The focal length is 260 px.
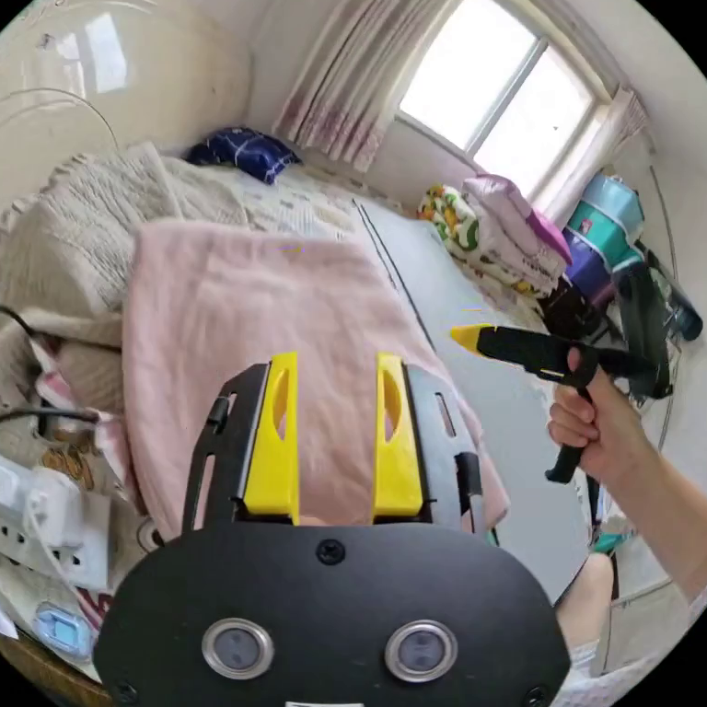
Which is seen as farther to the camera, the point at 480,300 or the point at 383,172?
the point at 383,172

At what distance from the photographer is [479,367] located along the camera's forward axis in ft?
2.045

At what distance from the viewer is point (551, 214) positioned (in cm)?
169.6

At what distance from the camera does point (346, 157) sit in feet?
4.786

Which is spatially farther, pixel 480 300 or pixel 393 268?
pixel 480 300

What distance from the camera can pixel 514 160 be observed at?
1712 millimetres

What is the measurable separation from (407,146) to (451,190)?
0.490 metres

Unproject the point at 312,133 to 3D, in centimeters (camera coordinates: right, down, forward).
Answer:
(-24.6, -144.8, 132.7)

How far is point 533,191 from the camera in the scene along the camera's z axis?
185.5 cm

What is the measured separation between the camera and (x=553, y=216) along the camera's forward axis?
1688 millimetres

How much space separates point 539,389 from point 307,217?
0.955 m

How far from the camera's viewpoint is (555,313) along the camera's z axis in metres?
1.875

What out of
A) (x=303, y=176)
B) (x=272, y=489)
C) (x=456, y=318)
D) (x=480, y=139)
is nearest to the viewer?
(x=272, y=489)

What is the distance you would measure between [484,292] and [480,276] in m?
0.258

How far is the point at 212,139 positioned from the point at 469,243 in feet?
4.797

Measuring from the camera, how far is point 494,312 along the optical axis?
3.487 ft

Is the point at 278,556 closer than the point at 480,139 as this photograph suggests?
Yes

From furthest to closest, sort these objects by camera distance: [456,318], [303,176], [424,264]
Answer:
[303,176]
[424,264]
[456,318]

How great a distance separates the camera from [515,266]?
140.8cm

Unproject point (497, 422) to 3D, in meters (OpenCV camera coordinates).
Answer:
(0.313, 0.147, 0.503)

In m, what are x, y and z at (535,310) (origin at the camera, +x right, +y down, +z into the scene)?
(1.402, -0.321, 1.705)

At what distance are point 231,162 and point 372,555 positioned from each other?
4.286 ft

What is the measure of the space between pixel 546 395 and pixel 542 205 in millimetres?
2126
